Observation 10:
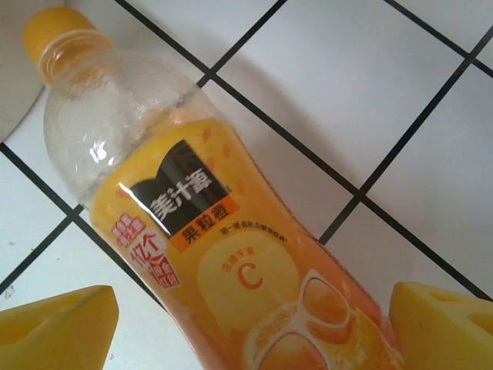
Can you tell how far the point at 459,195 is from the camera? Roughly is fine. Around 6 inches.
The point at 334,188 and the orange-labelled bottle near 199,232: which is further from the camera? The point at 334,188.
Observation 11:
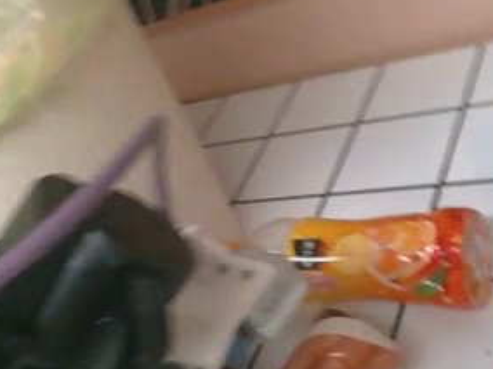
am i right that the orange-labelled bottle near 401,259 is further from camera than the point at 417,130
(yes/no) No.
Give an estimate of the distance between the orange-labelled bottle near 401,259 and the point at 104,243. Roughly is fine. Around 10 inches.
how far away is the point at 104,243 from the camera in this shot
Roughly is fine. Around 9 inches.
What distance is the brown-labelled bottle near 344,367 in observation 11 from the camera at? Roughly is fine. Around 16 inches.
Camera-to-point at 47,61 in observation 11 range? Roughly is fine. Around 16 inches.
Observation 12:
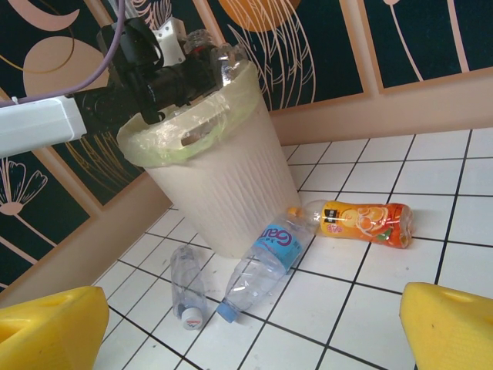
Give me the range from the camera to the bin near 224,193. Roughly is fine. Around 19 inches.
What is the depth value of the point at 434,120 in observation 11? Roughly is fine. Around 25 inches.
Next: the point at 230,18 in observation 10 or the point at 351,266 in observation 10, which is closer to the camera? The point at 351,266 in observation 10.
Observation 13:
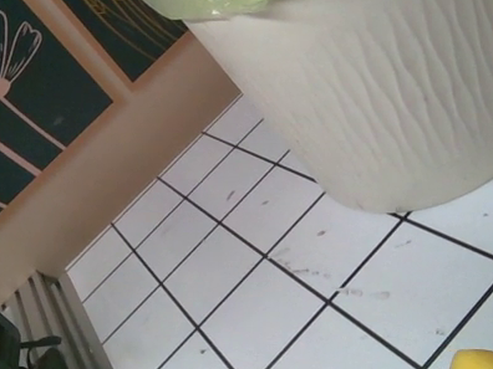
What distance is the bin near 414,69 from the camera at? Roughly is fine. Around 14 inches.
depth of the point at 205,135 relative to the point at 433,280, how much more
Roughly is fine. Around 15 inches.
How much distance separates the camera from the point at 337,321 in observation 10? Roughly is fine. Around 3 inches.
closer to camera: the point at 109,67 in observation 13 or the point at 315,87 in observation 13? The point at 315,87 in observation 13.
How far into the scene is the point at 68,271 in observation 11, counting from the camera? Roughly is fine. Around 10 inches.
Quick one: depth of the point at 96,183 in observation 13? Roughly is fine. Around 31 inches.
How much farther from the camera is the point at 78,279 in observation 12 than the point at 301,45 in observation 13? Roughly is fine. 18 inches.
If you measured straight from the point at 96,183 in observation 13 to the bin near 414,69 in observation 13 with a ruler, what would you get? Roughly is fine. Around 22 inches.
